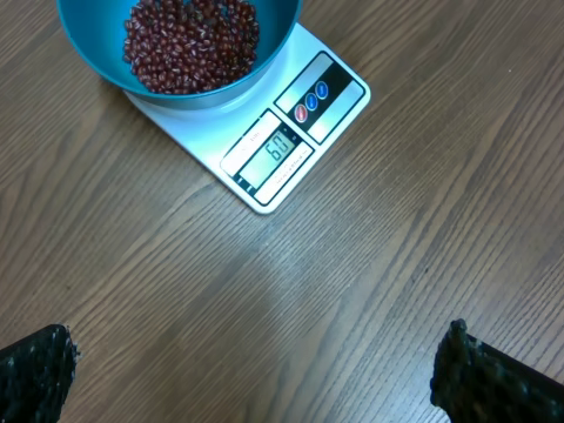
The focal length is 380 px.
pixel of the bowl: (189, 99)
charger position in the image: not in view
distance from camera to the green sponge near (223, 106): not found
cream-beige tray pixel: not in view
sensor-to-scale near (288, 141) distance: 331 millimetres
